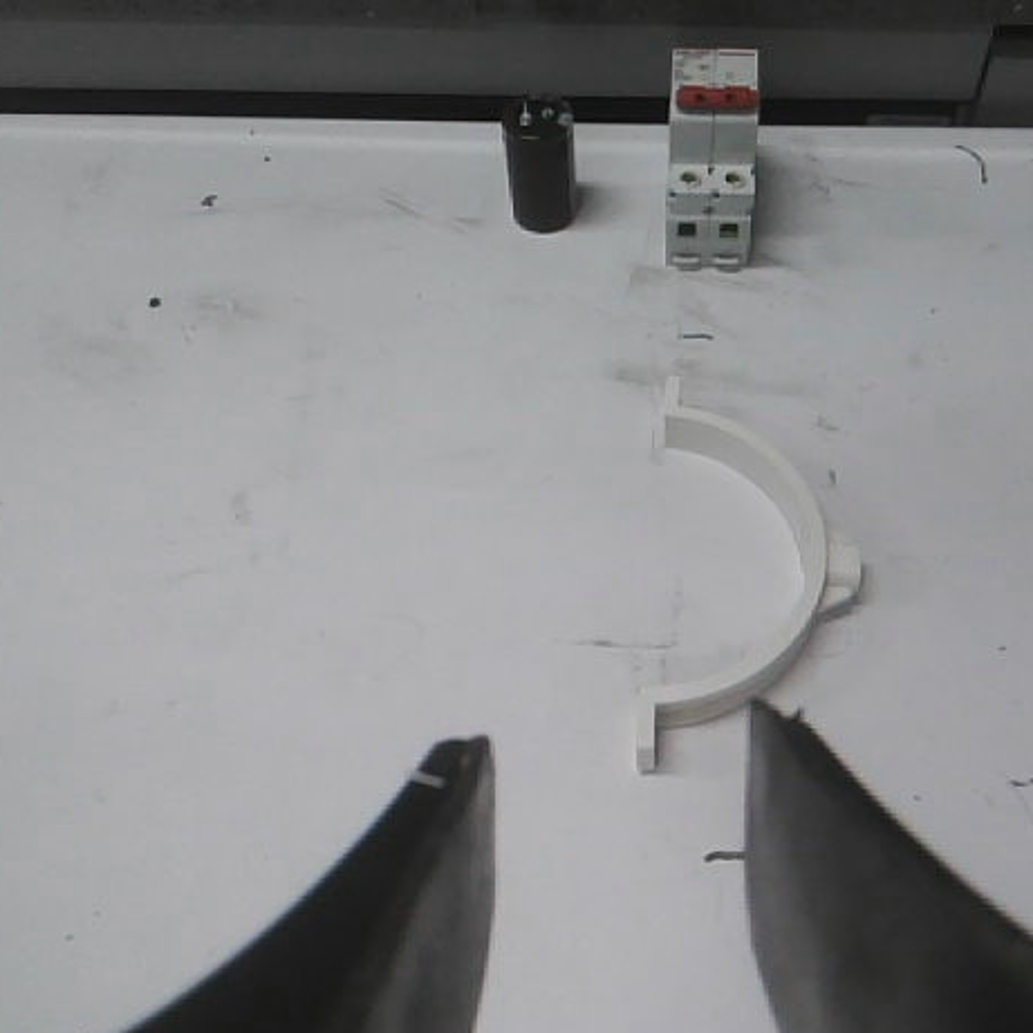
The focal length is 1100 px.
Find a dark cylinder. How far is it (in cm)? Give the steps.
Position in the image: (534, 122)
Edges: (536, 96), (542, 231)
Apparent span = √((542 - 536)² + (231 - 96)²) = 135 px
Physical span ≈ 5.6 cm
Depth = focal length · physical span / apparent span = 1100 · 5.6 / 135 = 45.6 cm
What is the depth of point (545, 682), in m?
0.38
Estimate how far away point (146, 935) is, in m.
0.33
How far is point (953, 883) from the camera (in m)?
0.08
